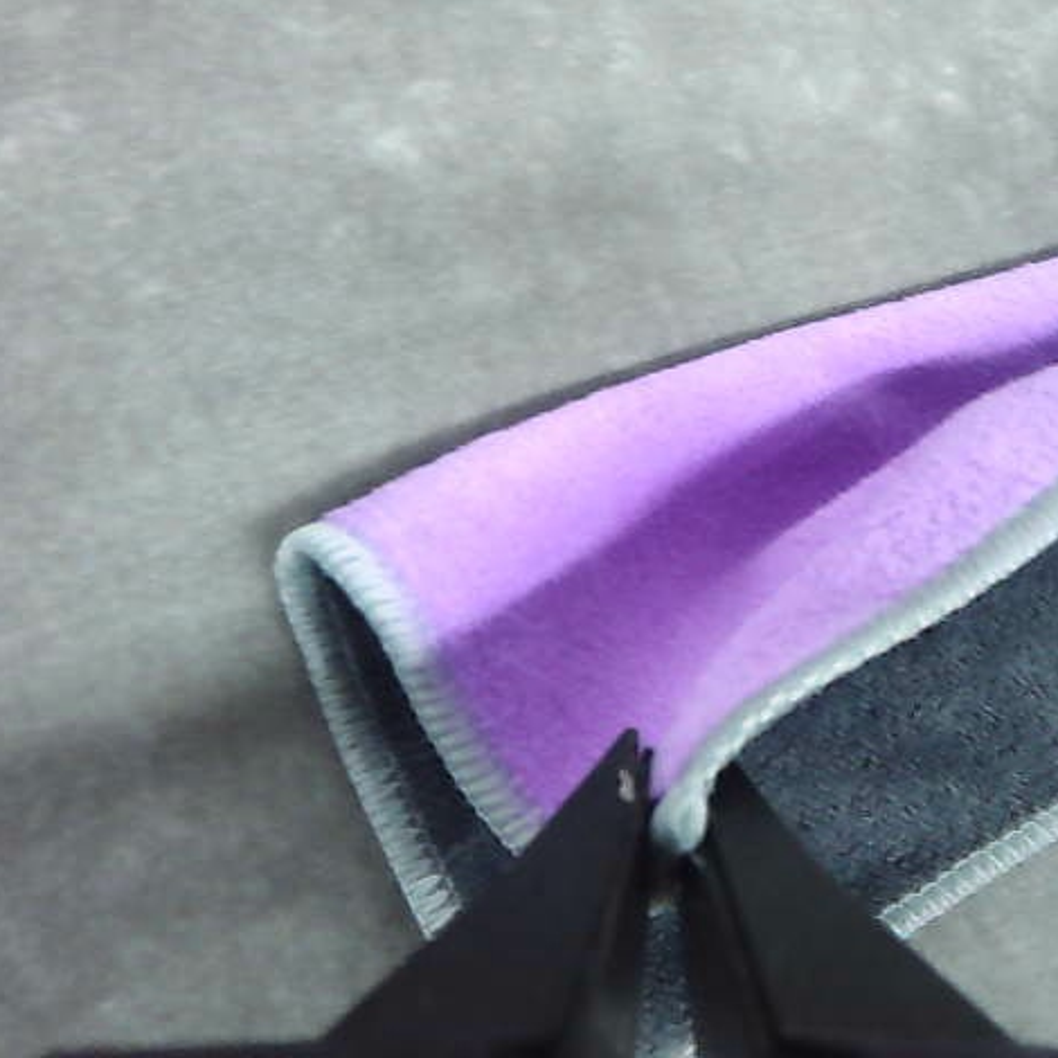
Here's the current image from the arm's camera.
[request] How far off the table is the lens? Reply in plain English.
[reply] It's 169 mm up.
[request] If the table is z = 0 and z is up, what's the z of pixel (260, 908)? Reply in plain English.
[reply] Its height is 0 mm.
